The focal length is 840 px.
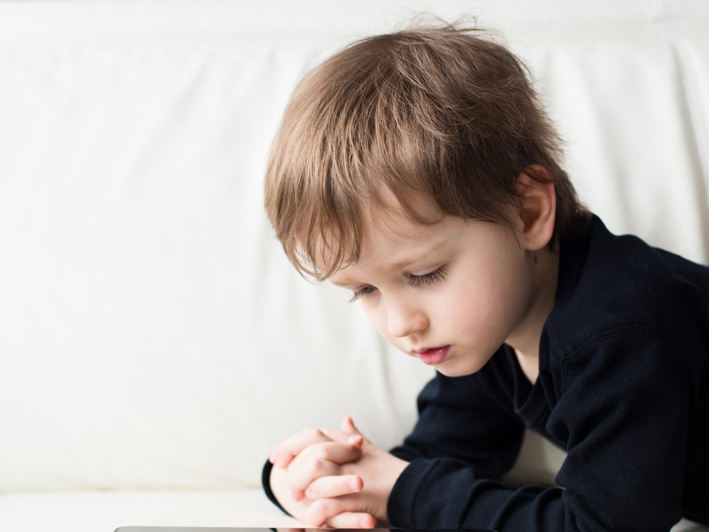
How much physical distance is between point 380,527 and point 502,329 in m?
0.21

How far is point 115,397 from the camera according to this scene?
896 mm

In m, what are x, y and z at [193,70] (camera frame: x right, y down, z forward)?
(-0.18, -0.23, 0.99)

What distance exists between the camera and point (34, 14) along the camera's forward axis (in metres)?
1.04

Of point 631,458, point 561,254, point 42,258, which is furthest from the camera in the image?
point 42,258

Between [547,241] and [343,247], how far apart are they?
0.19 meters

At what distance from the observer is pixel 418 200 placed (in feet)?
2.12

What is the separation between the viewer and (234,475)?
908mm

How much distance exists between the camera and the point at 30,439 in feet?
2.97

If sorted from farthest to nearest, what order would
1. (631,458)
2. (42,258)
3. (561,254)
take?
(42,258)
(561,254)
(631,458)

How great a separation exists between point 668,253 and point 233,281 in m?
0.44

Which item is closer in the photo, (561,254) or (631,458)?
(631,458)

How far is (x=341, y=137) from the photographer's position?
659 millimetres

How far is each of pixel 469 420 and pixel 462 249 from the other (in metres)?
0.26

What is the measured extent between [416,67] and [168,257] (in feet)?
1.19

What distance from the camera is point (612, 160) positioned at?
2.99 ft

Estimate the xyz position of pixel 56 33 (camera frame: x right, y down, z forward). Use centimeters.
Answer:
(-35, -27, 102)

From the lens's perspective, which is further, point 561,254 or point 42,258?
point 42,258

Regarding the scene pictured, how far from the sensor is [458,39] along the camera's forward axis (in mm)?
731

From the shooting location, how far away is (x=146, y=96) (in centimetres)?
97

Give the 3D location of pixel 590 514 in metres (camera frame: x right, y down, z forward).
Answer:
(0.18, 0.19, 0.63)

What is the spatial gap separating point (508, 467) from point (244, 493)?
0.93ft

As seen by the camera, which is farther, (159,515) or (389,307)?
(159,515)
